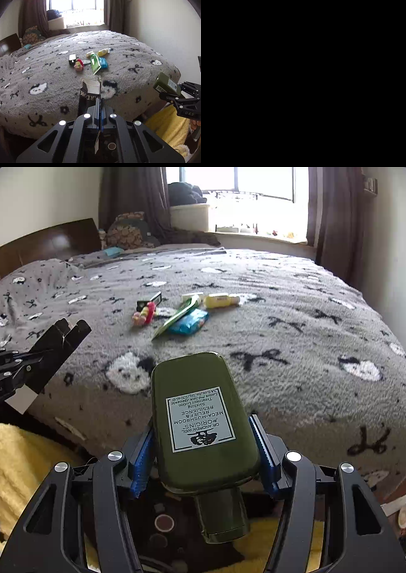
Input: Depth estimate for the spot at pixel <68, 90>, please. [cm] Return JSON.
Output: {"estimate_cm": 24.2}
Input: Give me the range from the camera to the grey patterned bed cover near <125, 64>. [cm] Return JSON.
Output: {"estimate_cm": 34.8}
Input: Does the blue packet near <103, 63> sit beyond the 50 cm mark from the camera? Return JSON.
Output: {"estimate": false}
Input: i need the depth for the pink-red toy near <78, 64>
[cm] Return JSON.
Output: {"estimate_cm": 32.4}
Input: Check whether the distance from the camera to the torn black carton near <89, 92> exceeds 10 cm. Return JSON.
Output: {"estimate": true}
Input: From where this photo was taken, how far away is the yellow bottle near <102, 52>? [cm] Return JSON.
Output: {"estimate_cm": 40.7}
Input: Order the spot at pixel <68, 22> and the white tube near <89, 53> by distance to the camera: which is closest? Return JSON.
Output: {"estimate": "white tube near <89, 53>"}
